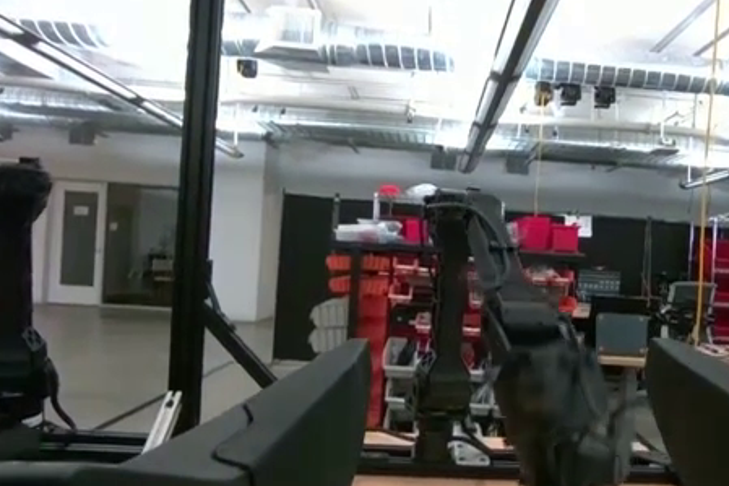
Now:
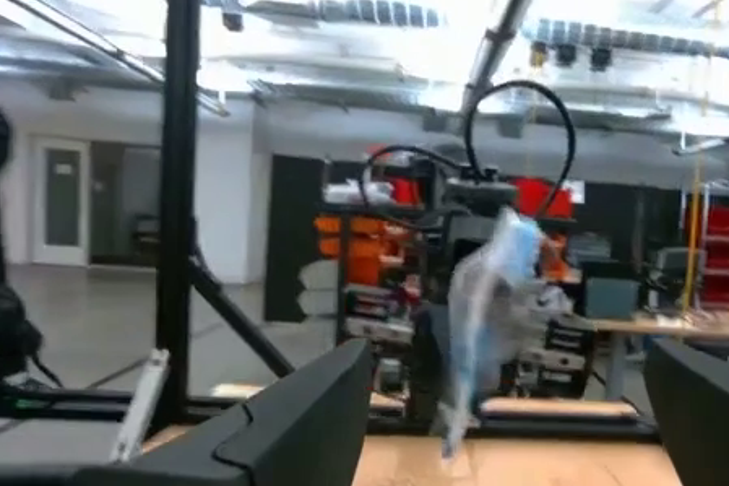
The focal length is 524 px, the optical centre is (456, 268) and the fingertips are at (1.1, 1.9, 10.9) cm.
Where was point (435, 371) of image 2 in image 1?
[444, 407]
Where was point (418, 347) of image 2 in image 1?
[425, 381]
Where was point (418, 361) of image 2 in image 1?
[426, 398]
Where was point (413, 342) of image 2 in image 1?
[420, 377]
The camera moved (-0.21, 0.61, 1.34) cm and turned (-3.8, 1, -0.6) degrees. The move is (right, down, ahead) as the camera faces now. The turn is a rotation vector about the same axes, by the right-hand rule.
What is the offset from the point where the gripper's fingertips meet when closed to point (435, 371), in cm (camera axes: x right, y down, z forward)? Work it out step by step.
Match in image 1: (444, 407)
Lens distortion: small
With the camera's turn undone = (444, 407) rotated by (3.8, -1, 0.6) degrees = (434, 370)
Shift in x = 434 - 435 = -1 px, too small to triangulate
Depth ≈ 36.2 cm
Right of the camera = (x - centre x) * depth / focal length = (435 - 456) * 36.2 / 524 = -1.5 cm
Down from the camera = (y - centre y) * depth / focal length = (371 - 268) * 36.2 / 524 = 7.1 cm
Offset = (right, down, depth) - fingertips = (-1.5, 7.1, 36.2) - (1.1, 1.9, 10.9) = (-2.6, 5.2, 25.3) cm
Is that point where the fingertips would close? no
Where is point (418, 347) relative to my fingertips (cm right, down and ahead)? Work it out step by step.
Match in image 1: (425, 381)
Lens distortion: small
With the camera's turn undone = (425, 381) rotated by (3.8, -1, 0.6) degrees = (415, 345)
Shift in x = 415 - 418 = -3 px, too small to triangulate
Depth ≈ 36.2 cm
Right of the camera = (x - centre x) * depth / focal length = (418 - 456) * 36.2 / 524 = -2.6 cm
Down from the camera = (y - centre y) * depth / focal length = (347 - 268) * 36.2 / 524 = 5.5 cm
Offset = (right, down, depth) - fingertips = (-2.6, 5.5, 36.2) - (1.1, 1.9, 10.9) = (-3.7, 3.6, 25.3) cm
Is that point where the fingertips would close? no
